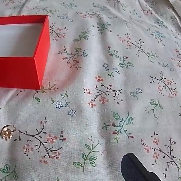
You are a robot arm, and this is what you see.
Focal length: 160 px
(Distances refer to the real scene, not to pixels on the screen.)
The straight-line distance between the spot at (89, 54) and the spot at (40, 55) is 9.1 centimeters.
Measured point to point, the spot at (55, 52) and the spot at (146, 159) are 20.4 centimeters apart.
The depth of the spot at (49, 145) is 16.8 centimeters.
As the crow flies, the spot at (49, 145) to the spot at (167, 125) is 16.5 centimeters.
Relative to the camera, the spot at (99, 19) sits at a depth of 32.9 centimeters.
Checking the spot at (167, 125) against the spot at (89, 54), the one with less depth is the spot at (167, 125).
The depth of the spot at (55, 52) is 25.4 centimeters.
The spot at (146, 159) sits 18.0 centimeters from the camera.
